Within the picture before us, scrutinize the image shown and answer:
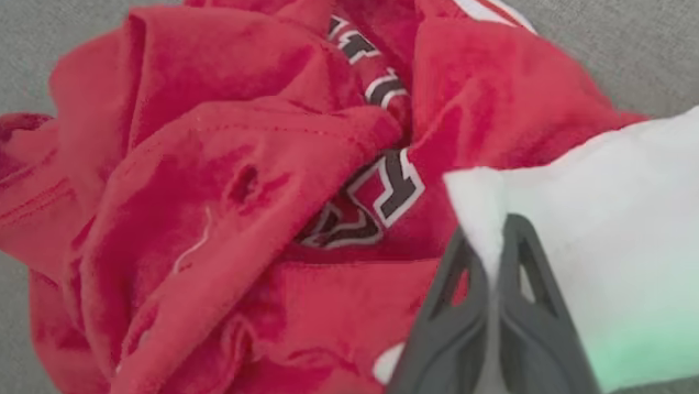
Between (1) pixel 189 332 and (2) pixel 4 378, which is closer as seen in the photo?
(1) pixel 189 332

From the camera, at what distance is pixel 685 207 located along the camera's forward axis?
109mm

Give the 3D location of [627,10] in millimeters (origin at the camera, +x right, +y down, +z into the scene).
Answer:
(107, -73, 191)

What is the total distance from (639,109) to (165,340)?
0.536 feet

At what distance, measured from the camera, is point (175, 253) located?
6.37 inches

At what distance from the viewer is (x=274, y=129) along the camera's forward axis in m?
0.149

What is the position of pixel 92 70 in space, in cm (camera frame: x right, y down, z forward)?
(-8.1, -4.1, 19.3)

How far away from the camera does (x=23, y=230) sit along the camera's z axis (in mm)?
240

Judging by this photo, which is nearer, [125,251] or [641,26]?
[125,251]

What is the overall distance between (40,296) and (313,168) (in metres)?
0.152

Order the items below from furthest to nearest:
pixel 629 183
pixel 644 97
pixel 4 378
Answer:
pixel 4 378 > pixel 644 97 > pixel 629 183

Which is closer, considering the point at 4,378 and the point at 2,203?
the point at 2,203

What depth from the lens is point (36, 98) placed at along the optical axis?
0.927 ft

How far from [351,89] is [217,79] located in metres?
0.038

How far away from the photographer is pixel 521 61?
14.9cm

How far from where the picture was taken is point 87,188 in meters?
0.188

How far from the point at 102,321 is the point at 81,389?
3.00 inches

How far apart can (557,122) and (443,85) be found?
0.119 ft

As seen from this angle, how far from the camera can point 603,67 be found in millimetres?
189

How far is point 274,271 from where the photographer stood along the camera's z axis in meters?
0.141

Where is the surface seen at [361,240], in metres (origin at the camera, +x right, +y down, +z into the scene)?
(0.004, 0.012, 0.157)

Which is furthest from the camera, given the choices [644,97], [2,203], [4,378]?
[4,378]

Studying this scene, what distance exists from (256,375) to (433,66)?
0.094 meters
